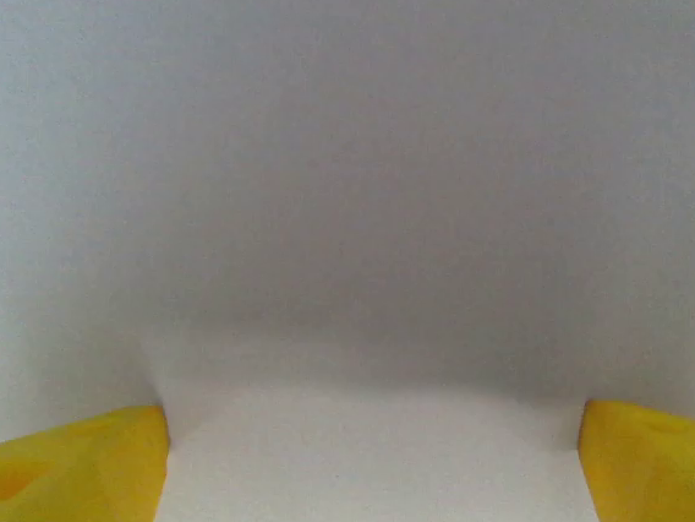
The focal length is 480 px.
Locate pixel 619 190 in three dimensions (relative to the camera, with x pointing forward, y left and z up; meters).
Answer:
(0.072, -0.042, 0.011)

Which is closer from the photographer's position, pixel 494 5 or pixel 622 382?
pixel 494 5

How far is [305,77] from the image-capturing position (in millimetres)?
68

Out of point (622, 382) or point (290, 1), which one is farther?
point (622, 382)

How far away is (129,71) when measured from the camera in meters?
0.069

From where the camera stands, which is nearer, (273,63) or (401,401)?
(273,63)

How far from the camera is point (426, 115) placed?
6.9 cm

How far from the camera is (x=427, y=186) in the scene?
0.240 ft

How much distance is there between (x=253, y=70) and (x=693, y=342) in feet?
0.282

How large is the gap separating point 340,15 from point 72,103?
0.041m

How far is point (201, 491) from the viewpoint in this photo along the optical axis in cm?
10.1

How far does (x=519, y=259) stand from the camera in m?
0.077

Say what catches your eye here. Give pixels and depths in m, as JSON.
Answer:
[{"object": "paper", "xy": [359, 175], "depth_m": 0.073}]

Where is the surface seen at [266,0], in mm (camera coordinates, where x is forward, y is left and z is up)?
(64, 11, 35)

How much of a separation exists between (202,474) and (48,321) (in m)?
0.042

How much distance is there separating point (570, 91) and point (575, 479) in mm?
75

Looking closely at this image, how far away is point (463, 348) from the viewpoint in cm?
8.4

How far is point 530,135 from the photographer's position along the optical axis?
6.9cm
